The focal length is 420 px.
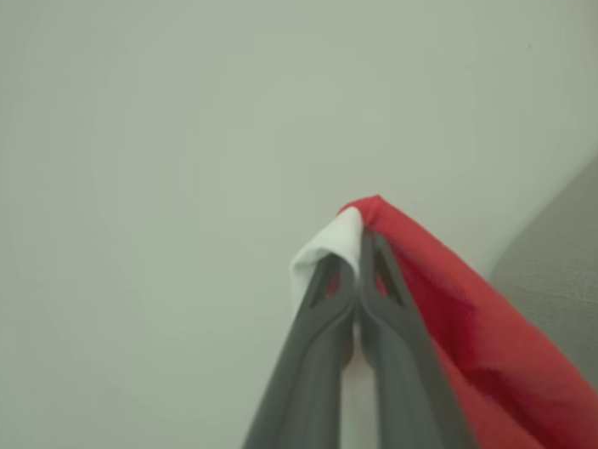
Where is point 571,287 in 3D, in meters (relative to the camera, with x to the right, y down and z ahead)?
(0.351, 0.083, 0.499)

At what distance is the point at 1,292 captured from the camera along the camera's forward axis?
0.454 metres

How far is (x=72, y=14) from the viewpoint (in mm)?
451

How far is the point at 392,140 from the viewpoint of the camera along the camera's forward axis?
0.607 meters

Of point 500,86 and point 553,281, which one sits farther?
point 500,86

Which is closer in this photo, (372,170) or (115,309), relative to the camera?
(115,309)

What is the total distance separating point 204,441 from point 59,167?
0.358 meters

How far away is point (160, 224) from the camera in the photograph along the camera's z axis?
50.2 cm

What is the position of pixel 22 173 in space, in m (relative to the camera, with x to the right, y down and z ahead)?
(-0.274, -0.052, 0.450)

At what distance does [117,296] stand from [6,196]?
0.485 ft

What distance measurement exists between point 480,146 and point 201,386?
1.813ft

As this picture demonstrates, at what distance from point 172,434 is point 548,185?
0.733 meters

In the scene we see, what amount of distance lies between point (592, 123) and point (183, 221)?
82.6 cm

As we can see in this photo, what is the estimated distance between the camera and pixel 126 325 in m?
0.500

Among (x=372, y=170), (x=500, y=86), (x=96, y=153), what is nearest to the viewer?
(x=96, y=153)

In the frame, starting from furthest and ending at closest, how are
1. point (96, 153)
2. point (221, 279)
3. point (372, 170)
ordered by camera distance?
point (372, 170), point (221, 279), point (96, 153)

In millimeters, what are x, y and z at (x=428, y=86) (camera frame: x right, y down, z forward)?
(206, -220, 625)

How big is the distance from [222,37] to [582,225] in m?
0.561

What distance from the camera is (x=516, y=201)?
715mm

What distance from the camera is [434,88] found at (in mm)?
629

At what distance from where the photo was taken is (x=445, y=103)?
2.095ft

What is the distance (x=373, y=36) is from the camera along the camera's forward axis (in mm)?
580

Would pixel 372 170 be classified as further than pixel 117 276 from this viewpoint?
Yes
